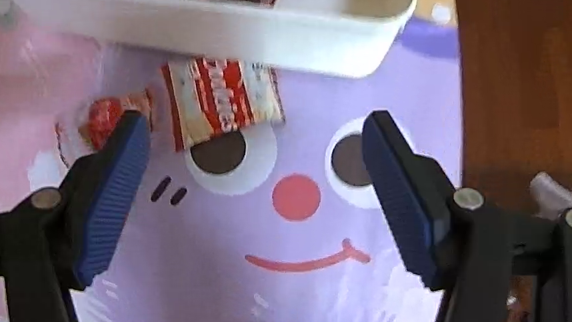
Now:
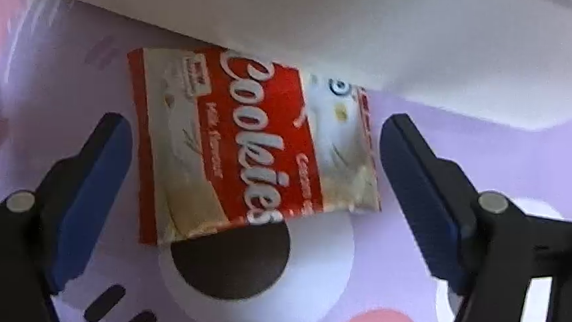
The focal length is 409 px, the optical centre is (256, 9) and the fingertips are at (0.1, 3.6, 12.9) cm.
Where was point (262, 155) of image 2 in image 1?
[224, 99]
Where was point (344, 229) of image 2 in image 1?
[270, 132]
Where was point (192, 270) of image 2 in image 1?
[201, 161]
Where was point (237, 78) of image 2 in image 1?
[211, 68]
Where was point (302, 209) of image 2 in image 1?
[245, 121]
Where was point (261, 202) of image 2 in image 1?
[226, 120]
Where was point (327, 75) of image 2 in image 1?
[249, 61]
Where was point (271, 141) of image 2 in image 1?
[228, 93]
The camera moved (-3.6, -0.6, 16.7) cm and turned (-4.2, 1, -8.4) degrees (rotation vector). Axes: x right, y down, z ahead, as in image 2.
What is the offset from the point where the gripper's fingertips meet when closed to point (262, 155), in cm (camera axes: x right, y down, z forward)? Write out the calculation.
In image 1: (224, 99)
Lens distortion: small
With the camera's turn undone = (224, 99) rotated by (4.2, -1, 8.4) degrees = (207, 62)
Parallax in y = 62 - 155 = -93 px
Pixels from centre = 62 - 9 = 53 px
Depth = (focal length × move down - pixels from centre × move ahead) / parallax = (409 × (-0.6) - 53 × 16.7) / (-93) = (-245.4 - 885.1) / (-93) = -1130.5 / (-93) = 12.2 cm
Right of the camera = (x - centre x) × depth / focal length = (262 - 256) × 12.2 / 409 = 0.2 cm
Down from the camera = (y - centre y) × depth / focal length = (155 - 9) × 12.2 / 409 = 4.4 cm
Offset = (right, down, depth) - fingertips = (0.2, 4.4, 12.2) - (0.1, 3.6, 12.9) = (0.1, 0.8, -0.7) cm
Would the fingertips close on that exact spot? yes
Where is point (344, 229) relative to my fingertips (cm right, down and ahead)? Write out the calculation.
In image 1: (270, 132)
Lens distortion: too large to triangulate
Depth by eye ≈ 12.1 cm
Right of the camera ≈ 3.0 cm
Down from the camera ≈ 7.4 cm
Offset = (right, down, depth) - fingertips = (3.0, 7.4, 12.1) - (0.1, 3.6, 12.9) = (2.9, 3.8, -0.8) cm
Would the fingertips close on that exact spot? no
